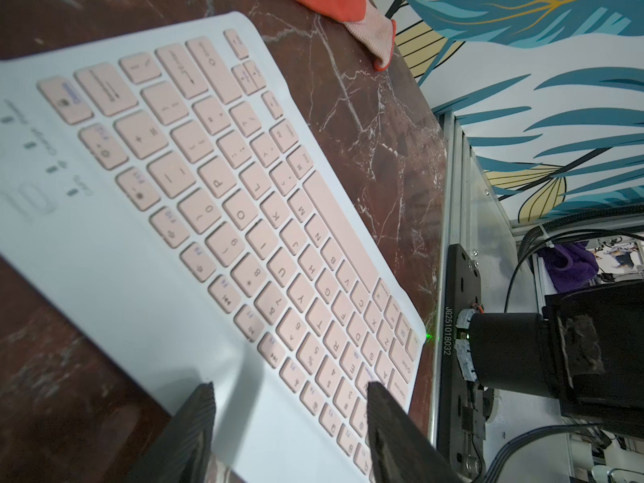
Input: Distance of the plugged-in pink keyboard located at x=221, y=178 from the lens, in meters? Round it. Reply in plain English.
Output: The z-distance from the camera to the plugged-in pink keyboard located at x=221, y=178 is 0.12 meters.
